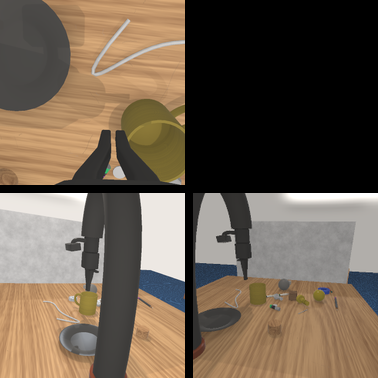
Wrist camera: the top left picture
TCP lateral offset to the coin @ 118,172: Right: 1.3 centimeters
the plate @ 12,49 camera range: 26.5 centimeters
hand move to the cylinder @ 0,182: Left: 16.5 centimeters / down: 12.3 centimeters / forward: 9.8 centimeters
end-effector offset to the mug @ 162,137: Right: 7.7 centimeters / down: 5.6 centimeters / forward: 11.4 centimeters
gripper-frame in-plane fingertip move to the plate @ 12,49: Left: 14.0 centimeters / up: 7.4 centimeters
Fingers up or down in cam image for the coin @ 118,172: Down
